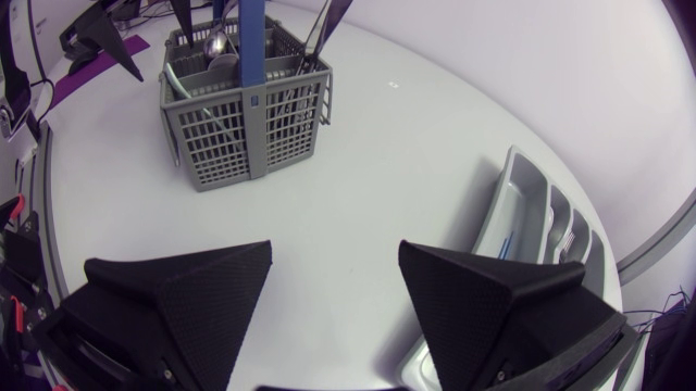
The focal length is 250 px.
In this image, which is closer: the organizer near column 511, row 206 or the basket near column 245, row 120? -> The basket.
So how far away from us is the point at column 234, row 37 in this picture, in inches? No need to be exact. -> 10 inches.
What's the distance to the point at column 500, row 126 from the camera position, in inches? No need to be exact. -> 18 inches.
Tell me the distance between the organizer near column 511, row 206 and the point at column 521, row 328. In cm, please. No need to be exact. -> 36 centimeters.
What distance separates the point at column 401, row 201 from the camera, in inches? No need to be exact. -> 11 inches.
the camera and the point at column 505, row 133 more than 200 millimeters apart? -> Yes.
